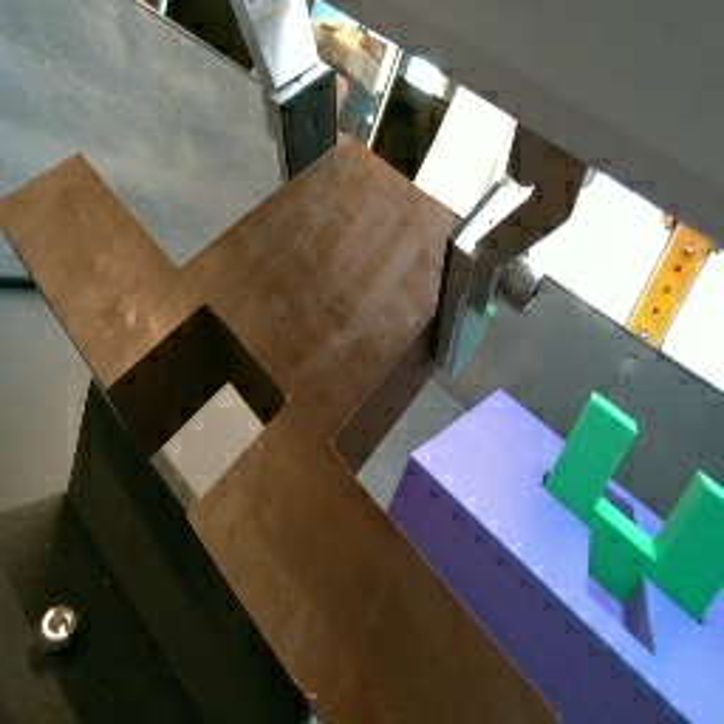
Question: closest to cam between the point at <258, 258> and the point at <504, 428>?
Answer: The point at <258, 258>.

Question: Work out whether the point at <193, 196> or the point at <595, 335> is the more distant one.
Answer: The point at <595, 335>.

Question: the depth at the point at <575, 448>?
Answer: 28.7 centimeters.

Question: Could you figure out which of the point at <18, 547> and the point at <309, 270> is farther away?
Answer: The point at <18, 547>.

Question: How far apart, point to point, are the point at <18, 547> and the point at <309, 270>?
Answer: 13.0 centimeters.

